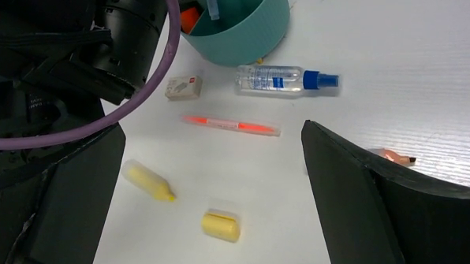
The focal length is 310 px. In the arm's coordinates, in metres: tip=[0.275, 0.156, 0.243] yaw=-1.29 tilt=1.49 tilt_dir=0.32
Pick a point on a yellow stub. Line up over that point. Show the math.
Yellow stub: at (221, 225)
Going straight down, the gripper lands at: (319, 219)
Error right in the image ≈ -0.099 m
Error up in the image ≈ 0.000 m
Image right, in the arm's axes = (cos(yaw), sin(yaw)) = (cos(-1.29), sin(-1.29)) = (0.277, -0.961)
Image up, in the arm's axes = (-sin(yaw), cos(yaw)) = (0.961, 0.277)
Move = error right × image right + error up × image up = -0.099 × (0.277, -0.961) + 0.000 × (0.961, 0.277) = (-0.027, 0.095) m
New position = tip + move = (0.275, 0.156) + (-0.027, 0.095) = (0.248, 0.251) m
Length of the move = √((-0.027)² + 0.095²) = 0.099 m
Already lined up (within 0.02 m)? 0.099 ≥ 0.02, so no
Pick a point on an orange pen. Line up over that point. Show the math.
Orange pen: at (232, 126)
Going straight down, the gripper lands at: (319, 219)
Error right in the image ≈ -0.088 m
Error up in the image ≈ 0.121 m
Image right, in the arm's axes = (cos(yaw), sin(yaw)) = (cos(-1.29), sin(-1.29)) = (0.277, -0.961)
Image up, in the arm's axes = (-sin(yaw), cos(yaw)) = (0.961, 0.277)
Move = error right × image right + error up × image up = -0.088 × (0.277, -0.961) + 0.121 × (0.961, 0.277) = (0.092, 0.118) m
New position = tip + move = (0.275, 0.156) + (0.092, 0.118) = (0.367, 0.274) m
Length of the move = √(0.092² + 0.118²) = 0.150 m
Already lined up (within 0.02 m)? 0.150 ≥ 0.02, so no
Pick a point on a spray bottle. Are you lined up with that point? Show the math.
Spray bottle: at (281, 79)
Going straight down, the gripper lands at: (319, 219)
Error right in the image ≈ -0.010 m
Error up in the image ≈ 0.154 m
Image right, in the arm's axes = (cos(yaw), sin(yaw)) = (cos(-1.29), sin(-1.29)) = (0.277, -0.961)
Image up, in the arm's axes = (-sin(yaw), cos(yaw)) = (0.961, 0.277)
Move = error right × image right + error up × image up = -0.010 × (0.277, -0.961) + 0.154 × (0.961, 0.277) = (0.145, 0.052) m
New position = tip + move = (0.275, 0.156) + (0.145, 0.052) = (0.420, 0.208) m
Length of the move = √(0.145² + 0.052²) = 0.154 m
Lined up (within 0.02 m)? 0.154 ≥ 0.02, so no
